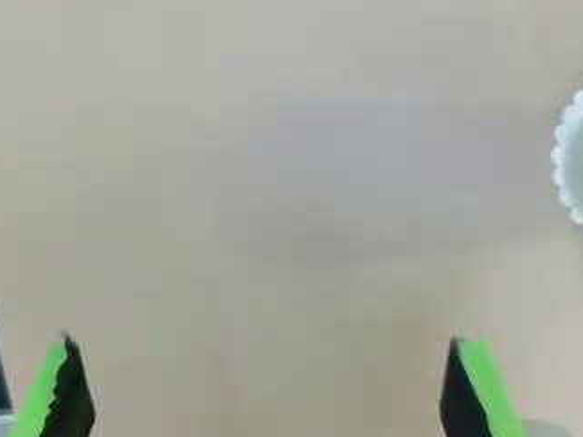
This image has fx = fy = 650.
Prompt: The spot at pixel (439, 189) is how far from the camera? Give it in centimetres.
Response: About 34.0 centimetres from the camera.

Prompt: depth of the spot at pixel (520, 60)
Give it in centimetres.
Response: I'd estimate 33.5 centimetres.

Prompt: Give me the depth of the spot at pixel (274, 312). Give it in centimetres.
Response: 34.8 centimetres, roughly.

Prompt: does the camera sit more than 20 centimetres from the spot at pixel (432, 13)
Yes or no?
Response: yes

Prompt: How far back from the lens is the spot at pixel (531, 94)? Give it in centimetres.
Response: The camera is 33.6 centimetres from the spot at pixel (531, 94).

